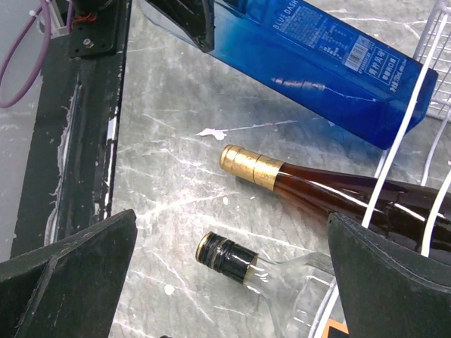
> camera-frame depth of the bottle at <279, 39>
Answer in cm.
approx. 26.6 cm
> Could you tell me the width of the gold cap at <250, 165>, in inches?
approx. 1.0 in
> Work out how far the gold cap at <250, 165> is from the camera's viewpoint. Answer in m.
approx. 0.312 m
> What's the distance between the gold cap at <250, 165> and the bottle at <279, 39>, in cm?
approx. 11.3 cm
